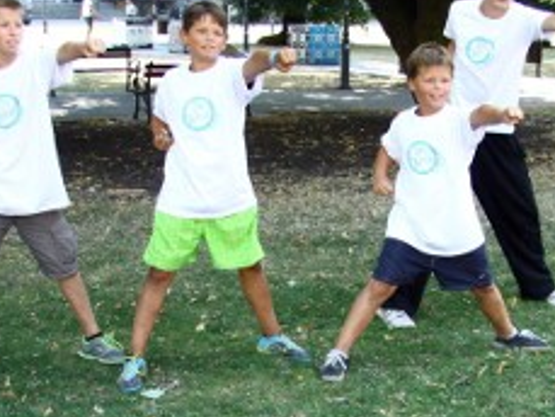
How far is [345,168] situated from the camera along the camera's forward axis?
13.6m

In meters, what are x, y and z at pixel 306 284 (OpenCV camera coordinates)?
(0.20, 0.52, 8.25)

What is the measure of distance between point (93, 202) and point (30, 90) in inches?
208

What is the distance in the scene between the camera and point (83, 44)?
6.08 metres

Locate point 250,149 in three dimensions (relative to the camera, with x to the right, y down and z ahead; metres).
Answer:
(-0.32, -0.73, 15.26)

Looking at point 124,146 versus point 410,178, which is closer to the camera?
point 410,178

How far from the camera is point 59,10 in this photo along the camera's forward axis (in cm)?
6502

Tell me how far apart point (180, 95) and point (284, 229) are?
164 inches

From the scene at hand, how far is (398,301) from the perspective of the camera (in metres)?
7.20

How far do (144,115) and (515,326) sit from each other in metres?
12.5

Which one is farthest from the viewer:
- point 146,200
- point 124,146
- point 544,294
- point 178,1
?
point 178,1

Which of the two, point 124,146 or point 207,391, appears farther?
point 124,146

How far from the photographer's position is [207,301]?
7.74m

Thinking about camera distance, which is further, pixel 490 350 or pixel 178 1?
pixel 178 1

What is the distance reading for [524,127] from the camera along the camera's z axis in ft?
58.2

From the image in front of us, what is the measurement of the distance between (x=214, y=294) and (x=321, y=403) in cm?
230

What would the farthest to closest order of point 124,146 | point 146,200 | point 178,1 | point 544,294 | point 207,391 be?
1. point 178,1
2. point 124,146
3. point 146,200
4. point 544,294
5. point 207,391

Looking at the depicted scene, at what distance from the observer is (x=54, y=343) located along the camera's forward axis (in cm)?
686

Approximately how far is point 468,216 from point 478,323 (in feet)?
3.56

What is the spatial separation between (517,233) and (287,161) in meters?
6.91

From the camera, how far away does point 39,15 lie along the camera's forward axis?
61.5 metres

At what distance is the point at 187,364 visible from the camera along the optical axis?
21.0ft

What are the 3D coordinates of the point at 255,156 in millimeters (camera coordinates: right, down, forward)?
(-248, -611, 14531)
